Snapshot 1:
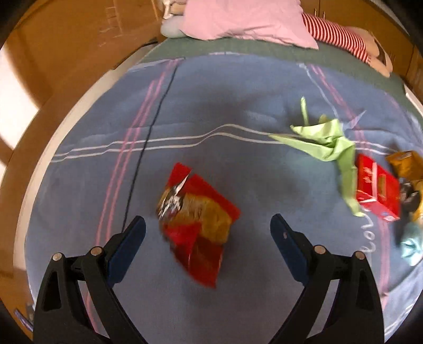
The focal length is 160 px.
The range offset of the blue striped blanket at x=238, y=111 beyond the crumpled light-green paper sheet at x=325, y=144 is 2.7 in.
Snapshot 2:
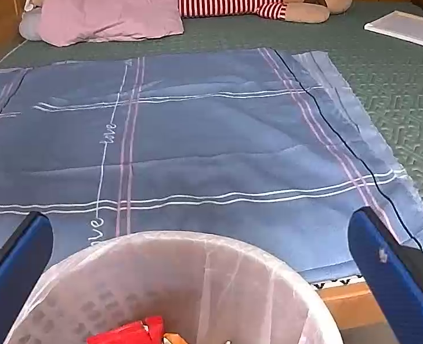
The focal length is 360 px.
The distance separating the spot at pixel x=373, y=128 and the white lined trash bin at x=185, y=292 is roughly 17.8 in.
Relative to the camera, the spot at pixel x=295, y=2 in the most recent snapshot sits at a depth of 47.2 in.
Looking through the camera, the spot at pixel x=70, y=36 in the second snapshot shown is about 41.0 in away.
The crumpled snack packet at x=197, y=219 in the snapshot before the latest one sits 4.5 in from the camera.
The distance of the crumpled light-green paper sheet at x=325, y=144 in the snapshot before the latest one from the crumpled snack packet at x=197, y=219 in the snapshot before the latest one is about 6.0 in.
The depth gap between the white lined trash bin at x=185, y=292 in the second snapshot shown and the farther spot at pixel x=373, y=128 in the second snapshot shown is 9.7 in.
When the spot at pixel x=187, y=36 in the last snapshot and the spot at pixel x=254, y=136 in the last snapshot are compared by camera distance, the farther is the spot at pixel x=187, y=36 in the last snapshot.
